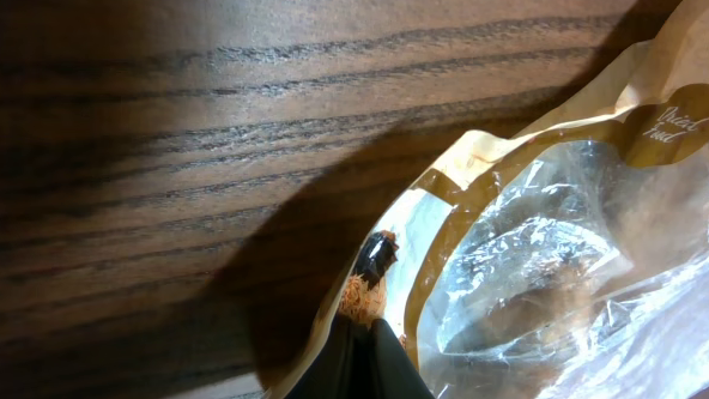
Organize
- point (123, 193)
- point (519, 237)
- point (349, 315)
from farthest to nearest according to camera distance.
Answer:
point (519, 237) > point (349, 315) > point (123, 193)

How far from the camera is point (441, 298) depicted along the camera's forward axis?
10.2cm

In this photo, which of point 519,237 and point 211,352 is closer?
point 211,352

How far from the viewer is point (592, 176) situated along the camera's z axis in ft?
0.370

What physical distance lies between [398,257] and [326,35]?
0.050 m

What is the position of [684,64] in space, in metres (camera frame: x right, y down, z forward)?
(0.099, -0.041, 0.114)

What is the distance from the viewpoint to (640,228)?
128mm

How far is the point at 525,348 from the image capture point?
122mm

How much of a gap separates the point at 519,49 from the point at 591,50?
27 mm

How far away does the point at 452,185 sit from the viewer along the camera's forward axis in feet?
0.302

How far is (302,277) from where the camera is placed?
8.4 centimetres

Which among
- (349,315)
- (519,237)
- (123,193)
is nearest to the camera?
(123,193)

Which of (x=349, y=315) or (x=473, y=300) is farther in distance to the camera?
(x=473, y=300)

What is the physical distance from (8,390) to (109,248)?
2.9cm

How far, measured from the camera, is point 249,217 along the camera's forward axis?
74 millimetres

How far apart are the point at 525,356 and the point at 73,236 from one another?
0.409 feet

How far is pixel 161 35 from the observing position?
58 millimetres

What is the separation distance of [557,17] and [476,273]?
0.067m

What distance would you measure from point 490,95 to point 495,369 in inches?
3.30

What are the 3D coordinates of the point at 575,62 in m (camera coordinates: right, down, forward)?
(0.058, -0.036, 0.101)

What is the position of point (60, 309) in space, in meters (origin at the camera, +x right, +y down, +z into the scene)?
(-0.049, 0.018, 0.065)

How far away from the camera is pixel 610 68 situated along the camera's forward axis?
10.7 centimetres

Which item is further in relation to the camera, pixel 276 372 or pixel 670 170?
pixel 670 170
